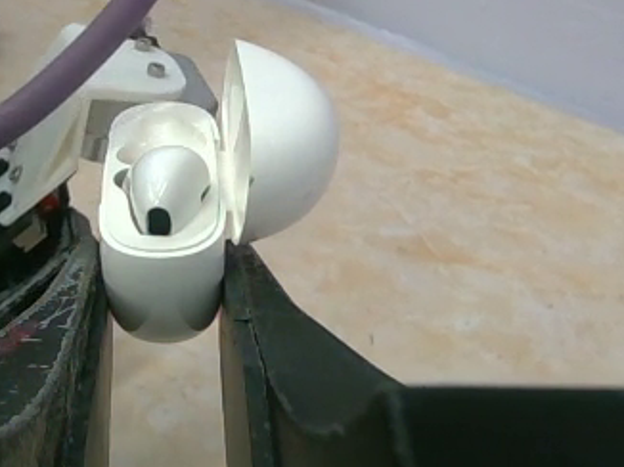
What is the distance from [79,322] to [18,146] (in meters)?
0.146

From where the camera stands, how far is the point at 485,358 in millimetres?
411

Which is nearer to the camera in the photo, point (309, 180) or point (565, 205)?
point (309, 180)

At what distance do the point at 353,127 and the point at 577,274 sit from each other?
20.1 cm

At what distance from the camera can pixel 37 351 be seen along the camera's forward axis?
0.291ft

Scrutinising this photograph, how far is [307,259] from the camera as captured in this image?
18.02 inches

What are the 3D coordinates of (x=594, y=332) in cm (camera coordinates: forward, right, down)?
(43.9, 15.1, 5.2)

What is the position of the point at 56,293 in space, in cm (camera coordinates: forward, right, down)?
(11.1, -3.9, 0.9)

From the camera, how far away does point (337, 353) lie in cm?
9.4

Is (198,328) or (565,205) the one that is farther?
(565,205)

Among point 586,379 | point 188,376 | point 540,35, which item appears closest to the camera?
point 188,376

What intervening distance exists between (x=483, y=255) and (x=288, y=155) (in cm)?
38.2

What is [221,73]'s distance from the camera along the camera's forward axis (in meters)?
0.647

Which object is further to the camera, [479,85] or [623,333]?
[479,85]

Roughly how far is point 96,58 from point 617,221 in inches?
18.35

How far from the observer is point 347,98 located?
2.080 ft

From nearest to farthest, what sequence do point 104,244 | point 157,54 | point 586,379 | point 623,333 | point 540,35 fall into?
point 104,244, point 157,54, point 586,379, point 623,333, point 540,35

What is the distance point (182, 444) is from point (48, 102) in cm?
24.1

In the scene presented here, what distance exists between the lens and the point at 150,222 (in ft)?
0.369

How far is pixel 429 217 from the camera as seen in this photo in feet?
1.671

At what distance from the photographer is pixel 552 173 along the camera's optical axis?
0.574 meters

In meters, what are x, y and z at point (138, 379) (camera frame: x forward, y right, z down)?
(0.366, -0.085, 0.071)

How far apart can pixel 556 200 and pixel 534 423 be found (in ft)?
1.743
